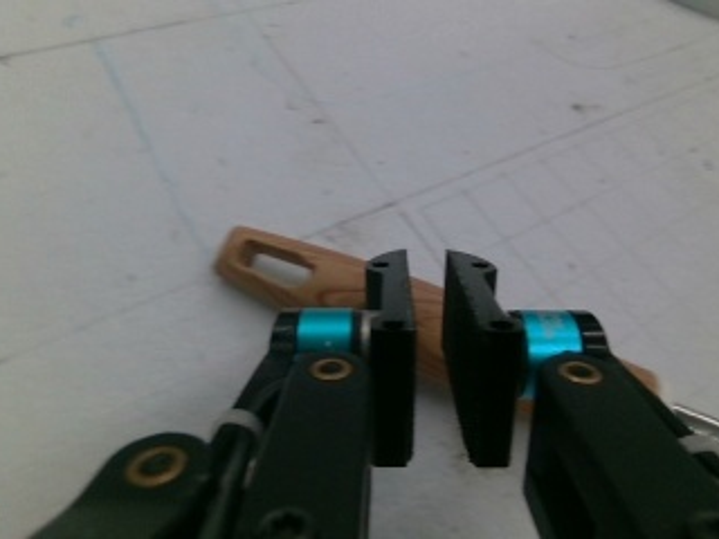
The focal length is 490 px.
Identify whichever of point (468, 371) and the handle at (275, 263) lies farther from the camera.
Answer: the handle at (275, 263)
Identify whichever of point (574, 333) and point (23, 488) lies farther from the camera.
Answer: point (23, 488)
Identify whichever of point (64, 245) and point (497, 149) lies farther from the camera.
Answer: point (497, 149)
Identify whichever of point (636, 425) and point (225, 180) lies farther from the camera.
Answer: point (225, 180)
